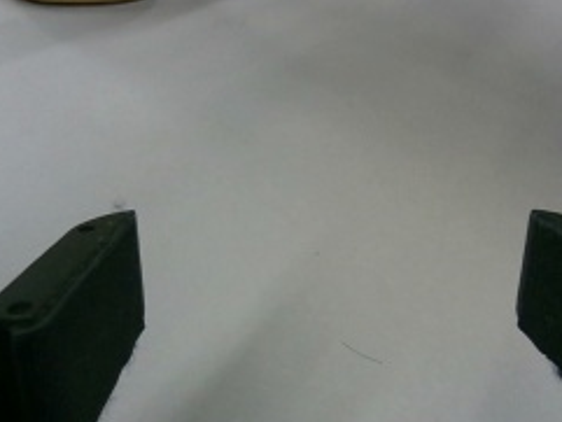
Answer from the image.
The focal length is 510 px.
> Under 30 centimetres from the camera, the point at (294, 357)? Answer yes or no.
yes
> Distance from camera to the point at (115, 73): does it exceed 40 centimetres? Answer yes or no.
no
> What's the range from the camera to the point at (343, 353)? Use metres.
0.161
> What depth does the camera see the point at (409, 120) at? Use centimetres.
24.8
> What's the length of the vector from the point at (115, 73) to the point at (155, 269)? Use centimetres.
10.4
